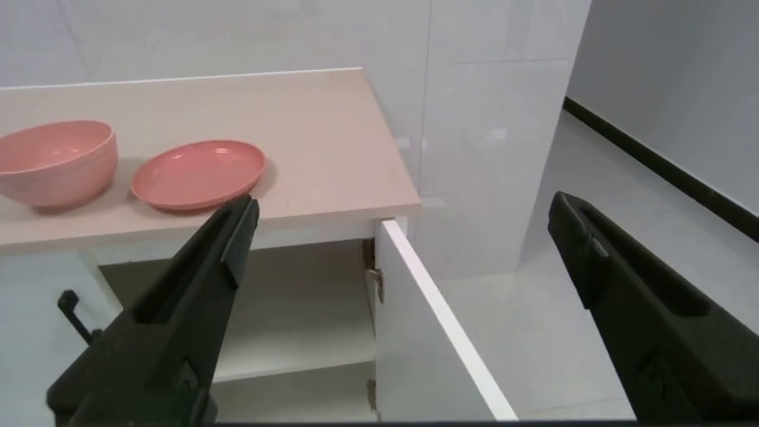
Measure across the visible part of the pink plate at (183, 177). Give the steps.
True size ~ 17.0 cm
Edges: (132, 186), (264, 164)
Size in the image = sqrt((264 - 132)**2 + (186 - 164)**2) = 134 px
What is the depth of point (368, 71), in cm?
97.4
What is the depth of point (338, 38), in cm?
91.9
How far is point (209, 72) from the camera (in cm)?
92.7
